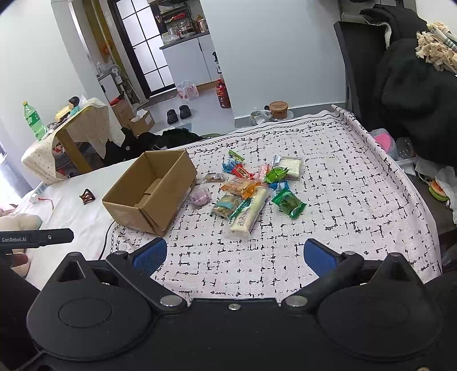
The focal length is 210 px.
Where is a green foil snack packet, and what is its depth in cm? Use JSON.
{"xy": [288, 202], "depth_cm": 40.1}
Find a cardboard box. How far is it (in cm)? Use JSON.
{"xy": [151, 169], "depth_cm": 60.5}
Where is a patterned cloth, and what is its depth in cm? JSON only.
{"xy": [91, 125], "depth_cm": 117.4}
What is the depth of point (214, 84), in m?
2.52
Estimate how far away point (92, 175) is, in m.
0.79
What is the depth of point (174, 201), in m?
0.48
